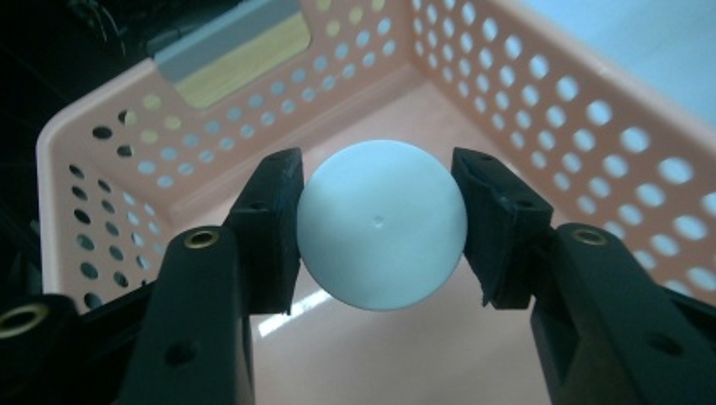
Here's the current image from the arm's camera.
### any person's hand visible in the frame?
No, none visible.

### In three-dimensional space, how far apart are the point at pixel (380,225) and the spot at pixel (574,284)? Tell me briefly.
Roughly 4.2 cm in a straight line.

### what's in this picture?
A black gripper is holding a round, pale object over a pinkish plastic basket with holes in its sides.

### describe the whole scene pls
A two-fingered black gripper has a smooth, round whitish object between its jaws, with a small mark near the middle of its face. Below it is a peach-pink basket with rows of round holes and a grey and yellow patch on one side. The area past the basket is dark at upper left and pale blue at upper right.

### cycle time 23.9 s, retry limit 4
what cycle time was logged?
The cycle time was 23.9 s.

